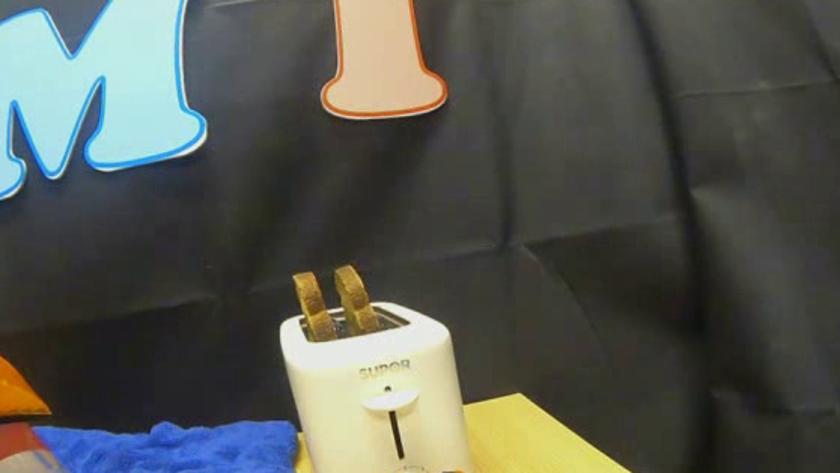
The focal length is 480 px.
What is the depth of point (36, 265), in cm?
42.4
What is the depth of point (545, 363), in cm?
58.7
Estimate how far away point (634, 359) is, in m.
0.538
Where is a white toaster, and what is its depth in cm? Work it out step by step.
Position in the image: (377, 381)
Edges: (300, 424), (460, 395)
Size in pixels = √((460 - 300)² + (424 - 395)²) = 163 px
Real size ≈ 11.7 cm
Distance from the camera = focal length · real size / size in pixels = 480 · 11.7 / 163 = 34.5 cm
